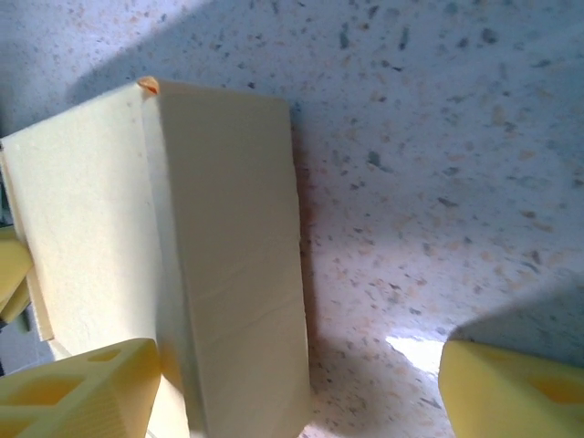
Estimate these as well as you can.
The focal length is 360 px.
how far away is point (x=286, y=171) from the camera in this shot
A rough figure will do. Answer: 0.10 meters.
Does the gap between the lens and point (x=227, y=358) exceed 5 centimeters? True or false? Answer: True.
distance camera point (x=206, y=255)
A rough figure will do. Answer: 0.08 meters.
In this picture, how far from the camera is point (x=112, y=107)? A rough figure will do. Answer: 0.08 meters.
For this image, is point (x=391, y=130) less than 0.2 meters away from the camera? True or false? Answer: True.
